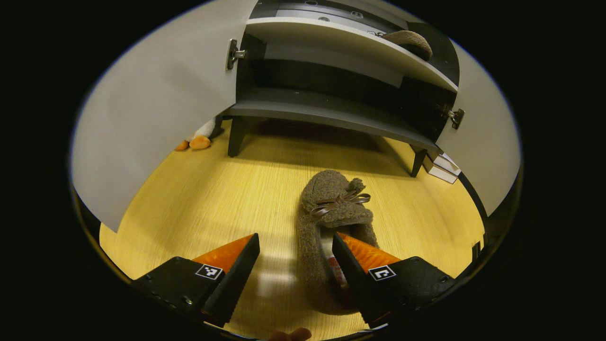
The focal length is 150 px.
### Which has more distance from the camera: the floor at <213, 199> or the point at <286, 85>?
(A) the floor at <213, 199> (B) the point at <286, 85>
B

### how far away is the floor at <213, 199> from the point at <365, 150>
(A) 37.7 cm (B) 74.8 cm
A

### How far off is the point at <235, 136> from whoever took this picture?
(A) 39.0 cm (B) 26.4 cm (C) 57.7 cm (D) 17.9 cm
B

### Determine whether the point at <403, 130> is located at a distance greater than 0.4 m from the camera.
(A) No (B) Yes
A

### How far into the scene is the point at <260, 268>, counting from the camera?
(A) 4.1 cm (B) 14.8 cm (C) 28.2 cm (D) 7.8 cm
B

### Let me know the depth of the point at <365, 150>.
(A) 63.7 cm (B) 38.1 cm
B

